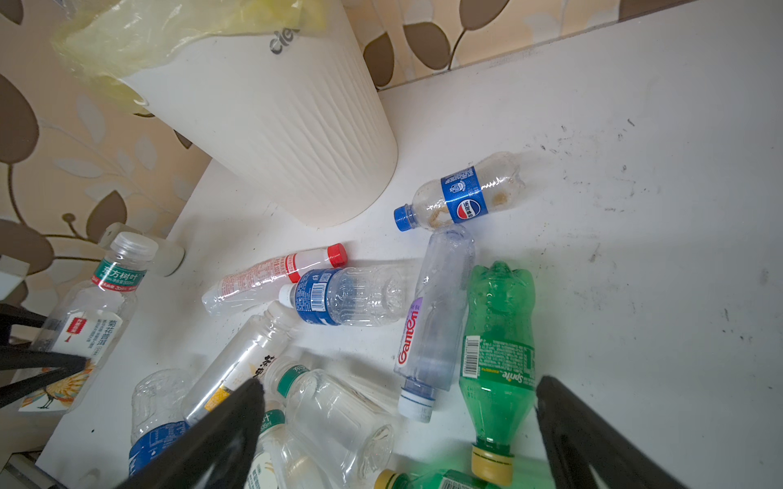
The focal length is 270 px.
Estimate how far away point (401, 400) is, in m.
0.249
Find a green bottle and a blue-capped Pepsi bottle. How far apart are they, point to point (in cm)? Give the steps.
Green bottle: pixel (498, 353), depth ≈ 21.8 cm
Blue-capped Pepsi bottle: pixel (479, 190), depth ≈ 30.5 cm
Offset in the image plane ≈ 13.5 cm
Depth offset = 30.5 − 21.8 = 8.7 cm
Straight-line distance = √(offset in the image plane² + depth offset²) = √(13.5² + 8.7²) = 16.1 cm
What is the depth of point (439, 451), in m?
0.254
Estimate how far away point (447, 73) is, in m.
0.515
